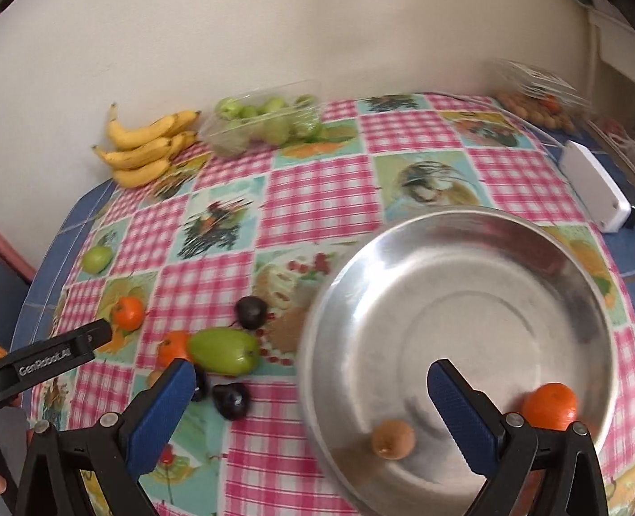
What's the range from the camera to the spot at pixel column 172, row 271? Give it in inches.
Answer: I'd say 10.7 inches.
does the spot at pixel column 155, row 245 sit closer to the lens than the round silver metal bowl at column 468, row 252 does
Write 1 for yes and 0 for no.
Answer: 0
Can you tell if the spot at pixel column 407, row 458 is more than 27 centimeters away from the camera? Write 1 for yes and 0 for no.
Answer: 0
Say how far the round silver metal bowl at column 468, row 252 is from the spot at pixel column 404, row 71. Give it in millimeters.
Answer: Somewhere around 358 millimeters.
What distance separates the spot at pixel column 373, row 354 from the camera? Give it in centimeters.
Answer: Somewhere near 17.6 centimeters.
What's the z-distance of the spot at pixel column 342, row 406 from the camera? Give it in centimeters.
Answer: That's 15.3 centimeters.
